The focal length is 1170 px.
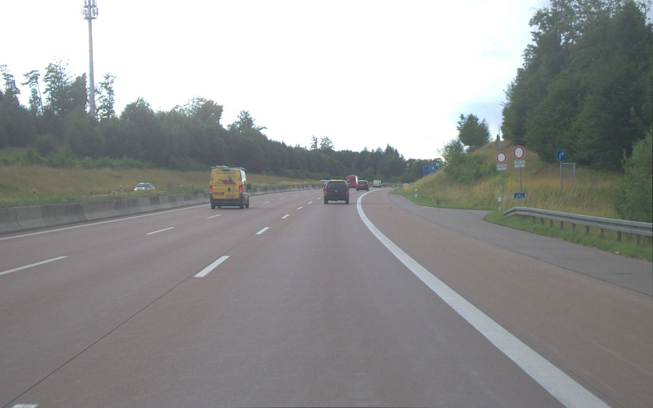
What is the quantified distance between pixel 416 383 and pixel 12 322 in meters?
5.75

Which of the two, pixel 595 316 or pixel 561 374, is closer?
pixel 561 374

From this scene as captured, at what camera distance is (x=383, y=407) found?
8.12m

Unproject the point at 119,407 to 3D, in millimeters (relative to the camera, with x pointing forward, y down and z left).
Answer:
(8053, 1429, 1419)

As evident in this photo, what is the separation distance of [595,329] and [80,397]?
6.38 metres

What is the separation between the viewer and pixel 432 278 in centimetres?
1944

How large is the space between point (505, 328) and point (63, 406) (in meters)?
5.99

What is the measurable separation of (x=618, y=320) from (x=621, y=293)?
361cm

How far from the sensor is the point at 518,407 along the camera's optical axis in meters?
8.24

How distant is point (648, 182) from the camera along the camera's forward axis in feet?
135

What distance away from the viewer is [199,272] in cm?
2084

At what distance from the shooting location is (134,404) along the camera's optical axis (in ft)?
27.3

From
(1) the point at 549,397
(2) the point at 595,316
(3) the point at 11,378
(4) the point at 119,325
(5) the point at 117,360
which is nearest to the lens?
(1) the point at 549,397

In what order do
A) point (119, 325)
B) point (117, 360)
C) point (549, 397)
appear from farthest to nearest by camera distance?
1. point (119, 325)
2. point (117, 360)
3. point (549, 397)

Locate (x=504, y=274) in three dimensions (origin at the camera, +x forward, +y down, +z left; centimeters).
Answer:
(2044, 130, -315)

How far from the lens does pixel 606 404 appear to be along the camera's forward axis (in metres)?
8.30

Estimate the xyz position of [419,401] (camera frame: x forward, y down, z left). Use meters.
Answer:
(8.40, 1.44, -0.69)

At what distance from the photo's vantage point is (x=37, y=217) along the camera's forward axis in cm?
4067

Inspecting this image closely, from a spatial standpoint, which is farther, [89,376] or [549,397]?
[89,376]

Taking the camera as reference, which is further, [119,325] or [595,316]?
[595,316]

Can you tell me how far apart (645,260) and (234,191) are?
1851 inches

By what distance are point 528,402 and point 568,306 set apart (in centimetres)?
697

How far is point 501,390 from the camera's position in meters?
8.83
